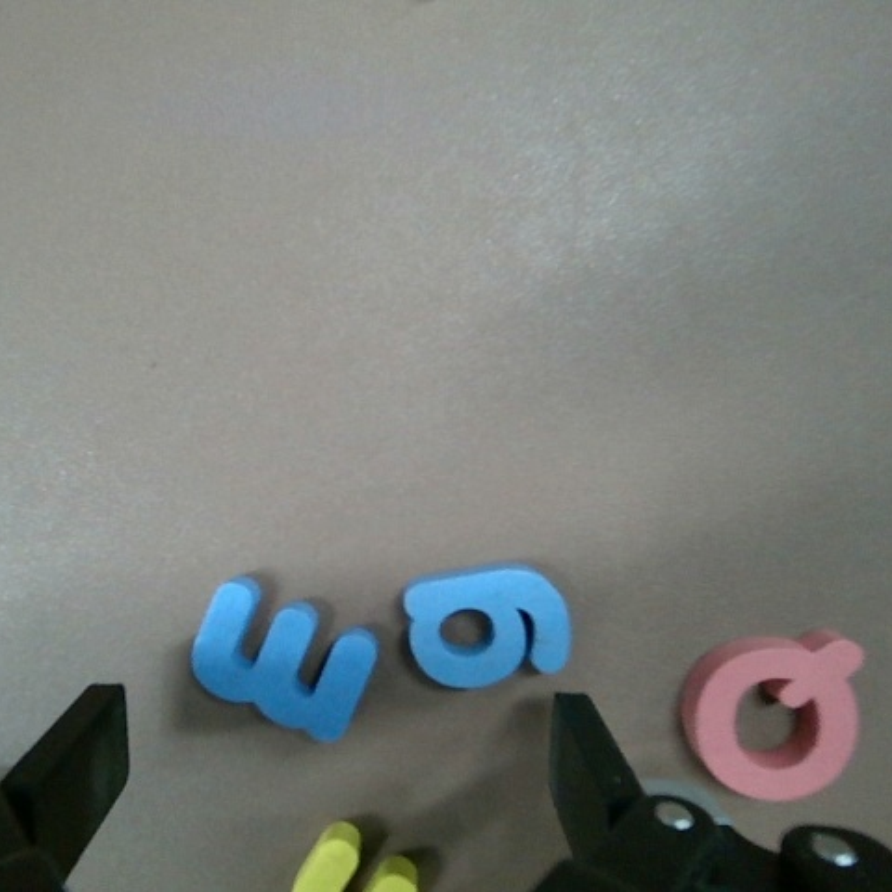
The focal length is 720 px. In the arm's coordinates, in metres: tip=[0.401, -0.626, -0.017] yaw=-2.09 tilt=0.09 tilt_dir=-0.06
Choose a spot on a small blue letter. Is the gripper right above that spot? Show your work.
Small blue letter: pixel (264, 682)
Spot straight below the gripper: (339, 726)
Offset right in the picture ~ -0.014 m
Offset up in the picture ~ 0.015 m
Picture right, in the arm's axes = (cos(yaw), sin(yaw)) = (cos(-2.09), sin(-2.09)) = (-0.496, -0.868)
Picture up, in the arm's axes = (-sin(yaw), cos(yaw)) = (0.868, -0.496)
Move = offset right * picture right + offset up * picture up = -0.014 * (-0.496, -0.868) + 0.015 * (0.868, -0.496) = (0.020, 0.005) m
New position = tip + move = (0.401, -0.626) + (0.020, 0.005) = (0.421, -0.621) m
Distance to move = sqrt(0.020**2 + 0.005**2) = 0.021 m
Lined up (within 0.02 m)? 0.021 >= 0.02, so no
